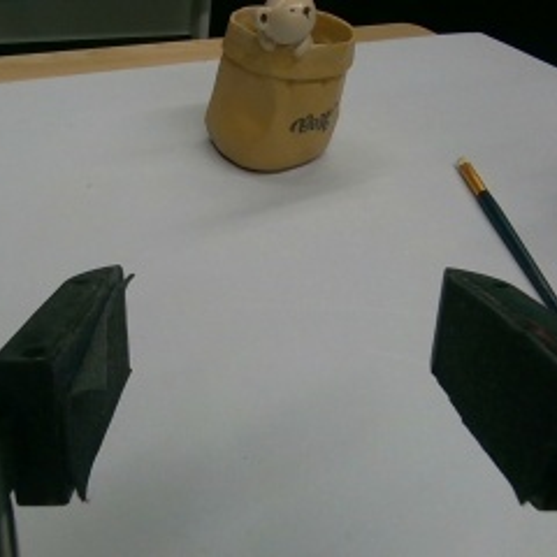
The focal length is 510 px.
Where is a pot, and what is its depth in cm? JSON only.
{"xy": [279, 93], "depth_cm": 28.2}
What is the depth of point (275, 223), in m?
0.28
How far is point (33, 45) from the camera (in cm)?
154.8
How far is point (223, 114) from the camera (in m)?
0.30
